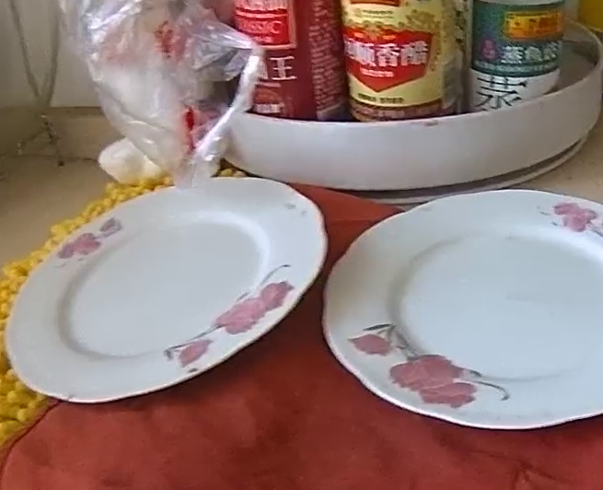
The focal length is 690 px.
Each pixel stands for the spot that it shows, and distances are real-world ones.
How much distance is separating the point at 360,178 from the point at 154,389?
0.19 m

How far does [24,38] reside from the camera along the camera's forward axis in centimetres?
52.8

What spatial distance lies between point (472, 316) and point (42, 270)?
0.848ft

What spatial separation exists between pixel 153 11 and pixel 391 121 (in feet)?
0.52

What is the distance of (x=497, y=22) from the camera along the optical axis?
1.283 ft

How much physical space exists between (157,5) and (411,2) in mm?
142

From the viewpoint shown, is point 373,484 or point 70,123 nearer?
point 373,484

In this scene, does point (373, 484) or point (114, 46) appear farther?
point (114, 46)

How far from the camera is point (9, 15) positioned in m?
0.52

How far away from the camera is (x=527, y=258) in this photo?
35.9 cm

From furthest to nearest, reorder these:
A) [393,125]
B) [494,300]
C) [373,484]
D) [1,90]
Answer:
1. [1,90]
2. [393,125]
3. [494,300]
4. [373,484]

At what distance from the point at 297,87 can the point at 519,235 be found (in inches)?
6.40

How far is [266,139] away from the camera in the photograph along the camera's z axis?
0.45m

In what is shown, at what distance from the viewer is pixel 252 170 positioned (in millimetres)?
477

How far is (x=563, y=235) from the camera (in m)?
0.37

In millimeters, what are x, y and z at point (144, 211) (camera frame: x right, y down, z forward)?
(-101, -24, 438)

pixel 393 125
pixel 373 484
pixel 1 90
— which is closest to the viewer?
pixel 373 484

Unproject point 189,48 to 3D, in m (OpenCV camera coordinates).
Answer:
(-0.069, -0.115, 0.392)

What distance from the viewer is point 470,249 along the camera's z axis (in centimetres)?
37.4

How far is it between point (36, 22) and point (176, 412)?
0.38 metres

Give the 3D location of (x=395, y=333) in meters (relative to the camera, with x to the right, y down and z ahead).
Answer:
(0.044, 0.042, 0.322)

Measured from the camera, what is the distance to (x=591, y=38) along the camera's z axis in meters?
0.50

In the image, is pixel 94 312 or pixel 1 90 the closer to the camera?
pixel 94 312
